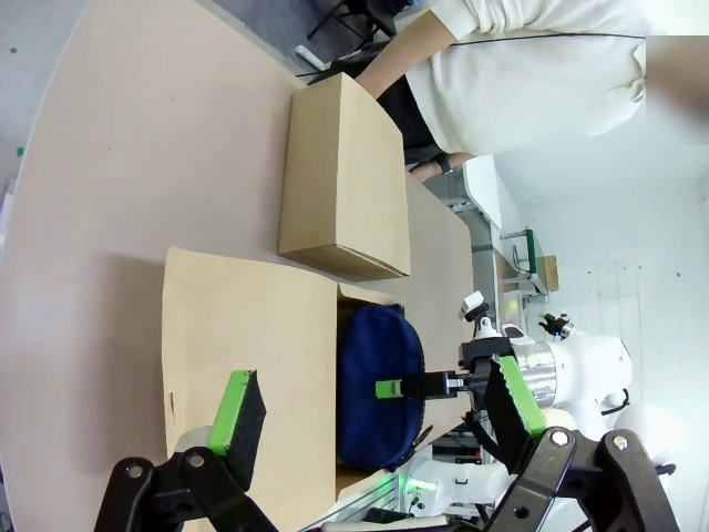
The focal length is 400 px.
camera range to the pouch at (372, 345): 0.518m
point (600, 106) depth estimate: 0.684m
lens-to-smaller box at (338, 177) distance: 0.448m
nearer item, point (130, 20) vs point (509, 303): Point (130, 20)
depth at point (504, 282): 2.110m
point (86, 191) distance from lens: 0.282m
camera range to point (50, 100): 0.246m
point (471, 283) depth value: 1.193m
